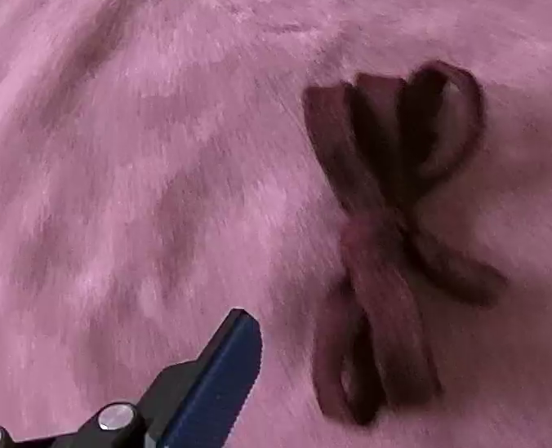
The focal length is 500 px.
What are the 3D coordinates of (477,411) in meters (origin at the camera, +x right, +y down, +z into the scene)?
(0.061, 0.062, 0.144)

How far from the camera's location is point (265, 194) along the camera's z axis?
0.149 metres

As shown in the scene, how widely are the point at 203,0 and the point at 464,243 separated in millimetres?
112

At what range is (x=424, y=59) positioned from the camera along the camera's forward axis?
14.3 cm

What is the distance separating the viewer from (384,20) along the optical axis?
144mm

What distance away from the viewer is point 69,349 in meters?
0.156

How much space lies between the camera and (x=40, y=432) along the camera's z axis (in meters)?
0.158

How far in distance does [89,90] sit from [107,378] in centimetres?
9.2

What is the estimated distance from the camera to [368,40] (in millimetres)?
145

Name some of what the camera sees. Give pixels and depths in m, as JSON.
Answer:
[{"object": "pink bed cover", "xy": [173, 90], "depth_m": 0.151}, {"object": "dark maroon tied ribbon", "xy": [389, 237], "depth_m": 0.134}]

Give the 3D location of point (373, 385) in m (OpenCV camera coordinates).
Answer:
(0.026, 0.047, 0.139)

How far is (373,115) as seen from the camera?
133 mm

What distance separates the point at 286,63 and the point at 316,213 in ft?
0.152

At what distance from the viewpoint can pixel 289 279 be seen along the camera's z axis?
0.149 m

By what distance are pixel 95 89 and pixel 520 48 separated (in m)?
0.139
